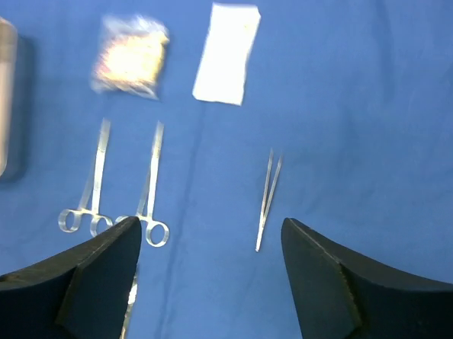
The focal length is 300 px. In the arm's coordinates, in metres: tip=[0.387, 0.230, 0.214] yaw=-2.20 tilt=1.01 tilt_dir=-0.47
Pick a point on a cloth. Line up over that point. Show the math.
Cloth: pixel (351, 87)
Going straight down, the gripper lands at: (251, 218)
Offset right in the image ≈ 0.117 m
Offset up in the image ≈ 0.152 m
Image right, in the arm's axes = (cos(yaw), sin(yaw)) = (cos(-2.20), sin(-2.20)) = (-0.589, -0.808)
Image up, in the arm's axes = (-sin(yaw), cos(yaw)) = (0.808, -0.589)
Move = offset right * image right + offset up * image up = 0.117 * (-0.589, -0.808) + 0.152 * (0.808, -0.589) = (0.054, -0.184) m
Target = tip + move = (0.387, 0.230) + (0.054, -0.184) = (0.441, 0.046) m
Length of the move = sqrt(0.054^2 + (-0.184)^2) = 0.192 m
Lined up before the move (within 0.02 m)? 0.192 >= 0.02, so no
